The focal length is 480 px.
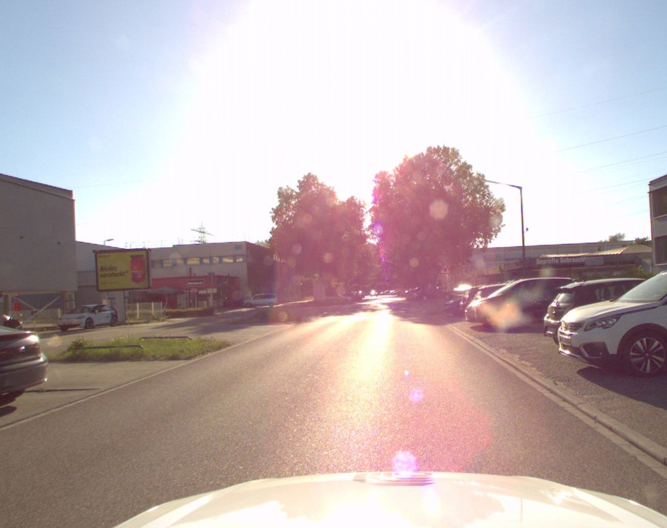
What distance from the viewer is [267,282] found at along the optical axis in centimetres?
7616

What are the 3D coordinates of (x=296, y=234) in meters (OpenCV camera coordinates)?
(-4.68, -3.98, 67.85)

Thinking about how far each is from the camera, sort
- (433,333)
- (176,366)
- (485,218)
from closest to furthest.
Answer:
(176,366) < (433,333) < (485,218)

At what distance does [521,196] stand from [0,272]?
3385 centimetres

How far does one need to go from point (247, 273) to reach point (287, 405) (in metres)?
60.4

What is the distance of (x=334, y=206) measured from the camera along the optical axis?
246 feet

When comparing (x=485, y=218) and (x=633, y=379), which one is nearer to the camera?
(x=633, y=379)

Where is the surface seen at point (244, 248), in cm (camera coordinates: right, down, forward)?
(-1148, -198, 6646)

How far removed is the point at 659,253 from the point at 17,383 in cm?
3515

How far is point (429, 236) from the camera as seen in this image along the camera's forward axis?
195ft

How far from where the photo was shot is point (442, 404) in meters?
6.22

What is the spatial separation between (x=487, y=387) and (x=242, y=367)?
19.1 ft

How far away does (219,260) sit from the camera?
6684cm

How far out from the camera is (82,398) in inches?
341

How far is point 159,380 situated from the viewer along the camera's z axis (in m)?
10.1

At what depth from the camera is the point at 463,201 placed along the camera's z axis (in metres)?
66.5

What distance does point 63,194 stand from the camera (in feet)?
124

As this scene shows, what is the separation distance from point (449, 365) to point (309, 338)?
8065mm

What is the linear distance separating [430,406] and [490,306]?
11679 mm

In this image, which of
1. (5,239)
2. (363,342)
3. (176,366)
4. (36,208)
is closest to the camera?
(176,366)

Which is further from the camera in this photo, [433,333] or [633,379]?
[433,333]

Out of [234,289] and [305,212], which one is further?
[305,212]

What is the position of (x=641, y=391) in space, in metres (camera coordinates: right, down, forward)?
(4.20, 1.70, 6.03)
